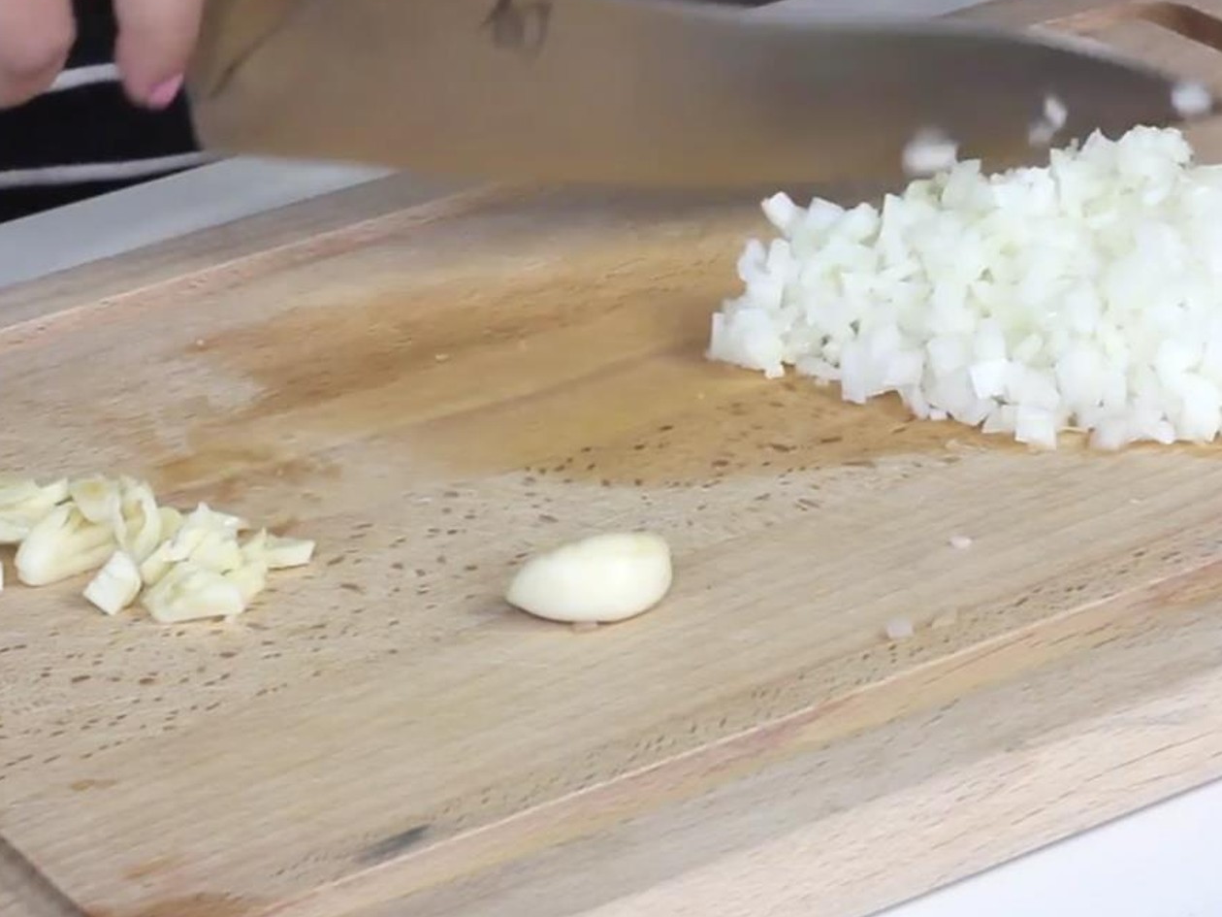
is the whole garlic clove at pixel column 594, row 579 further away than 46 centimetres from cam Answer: Yes
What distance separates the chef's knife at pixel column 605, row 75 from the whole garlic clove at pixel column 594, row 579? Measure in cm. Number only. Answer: 13.7
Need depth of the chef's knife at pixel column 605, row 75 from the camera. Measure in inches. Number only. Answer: 27.1
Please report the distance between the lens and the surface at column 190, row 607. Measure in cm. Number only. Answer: 60.1
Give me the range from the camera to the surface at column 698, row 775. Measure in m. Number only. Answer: 0.562
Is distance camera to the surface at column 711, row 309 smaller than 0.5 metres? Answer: No
